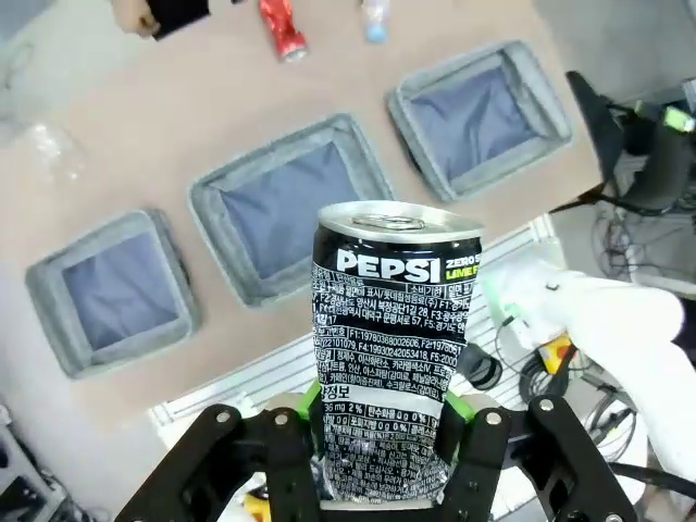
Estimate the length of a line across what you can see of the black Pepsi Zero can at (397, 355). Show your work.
True size: about 4.1 cm
Opposite edges: (315, 349), (457, 360)
Size in pixels = sqrt((457 - 315)^2 + (360 - 349)^2) = 142 px
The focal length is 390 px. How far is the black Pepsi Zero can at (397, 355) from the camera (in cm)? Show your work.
Depth = focal length * true size / size in pixels = 390 * 4.1 / 142 = 11.3 cm
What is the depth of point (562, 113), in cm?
60.6
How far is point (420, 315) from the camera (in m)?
0.102
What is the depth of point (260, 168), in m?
0.622
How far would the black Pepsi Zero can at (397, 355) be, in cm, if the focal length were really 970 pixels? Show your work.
Depth = focal length * true size / size in pixels = 970 * 4.1 / 142 = 28.0 cm
